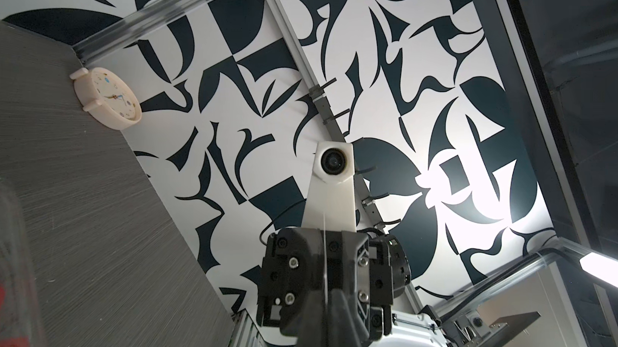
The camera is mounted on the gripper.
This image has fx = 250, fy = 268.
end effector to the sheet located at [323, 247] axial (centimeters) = 7.4
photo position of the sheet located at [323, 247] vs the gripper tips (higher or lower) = higher
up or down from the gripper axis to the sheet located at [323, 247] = down
